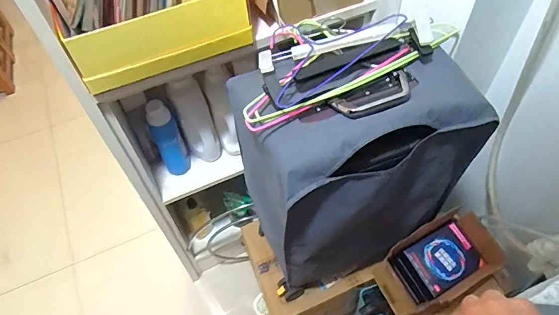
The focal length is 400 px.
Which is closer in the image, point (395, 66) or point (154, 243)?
point (395, 66)

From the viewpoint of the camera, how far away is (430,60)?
2.276 feet

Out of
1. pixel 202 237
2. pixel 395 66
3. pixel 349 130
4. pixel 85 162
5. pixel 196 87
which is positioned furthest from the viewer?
pixel 85 162

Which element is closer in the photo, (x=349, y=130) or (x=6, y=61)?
(x=349, y=130)

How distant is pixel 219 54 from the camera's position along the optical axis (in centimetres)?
75.7

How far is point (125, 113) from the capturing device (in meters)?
0.963

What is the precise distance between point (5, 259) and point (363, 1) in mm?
1530

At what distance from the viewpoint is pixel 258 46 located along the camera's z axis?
785 millimetres

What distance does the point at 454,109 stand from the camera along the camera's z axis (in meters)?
0.635

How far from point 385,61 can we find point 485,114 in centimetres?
18.6

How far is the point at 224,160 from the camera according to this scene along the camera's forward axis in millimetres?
1103

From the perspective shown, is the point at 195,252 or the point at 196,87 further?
the point at 195,252

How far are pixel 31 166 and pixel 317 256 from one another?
1519mm

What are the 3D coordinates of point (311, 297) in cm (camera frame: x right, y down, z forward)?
(8.2, 36.1, 102.8)

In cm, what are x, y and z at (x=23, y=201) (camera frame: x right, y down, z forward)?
(-107.6, 18.3, 167.3)

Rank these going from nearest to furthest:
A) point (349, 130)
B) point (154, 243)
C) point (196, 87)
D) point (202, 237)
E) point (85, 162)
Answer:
point (349, 130), point (196, 87), point (202, 237), point (154, 243), point (85, 162)

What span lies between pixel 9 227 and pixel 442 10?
5.644 feet

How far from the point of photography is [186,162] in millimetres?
1086

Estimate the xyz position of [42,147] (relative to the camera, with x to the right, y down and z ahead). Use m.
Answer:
(-1.084, -0.047, 1.819)

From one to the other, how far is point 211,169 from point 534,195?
790 mm

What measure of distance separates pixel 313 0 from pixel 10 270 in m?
1.436

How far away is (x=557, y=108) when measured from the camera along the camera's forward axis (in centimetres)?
79.8

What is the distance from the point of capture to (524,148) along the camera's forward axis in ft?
2.952
